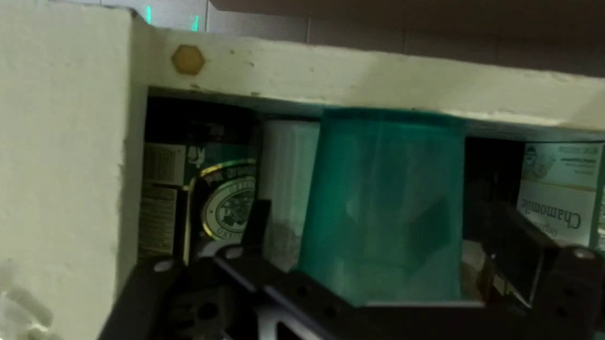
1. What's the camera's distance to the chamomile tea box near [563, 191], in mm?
I'd estimate 236 mm.
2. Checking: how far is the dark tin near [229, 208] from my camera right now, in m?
Somewhere near 0.200 m.
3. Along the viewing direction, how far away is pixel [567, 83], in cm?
15.9 cm.
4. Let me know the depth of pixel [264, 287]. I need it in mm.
Approximately 92 mm.
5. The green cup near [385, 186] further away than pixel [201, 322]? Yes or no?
Yes
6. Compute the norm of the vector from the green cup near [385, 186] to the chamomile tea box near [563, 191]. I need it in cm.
The distance is about 14.3 cm.
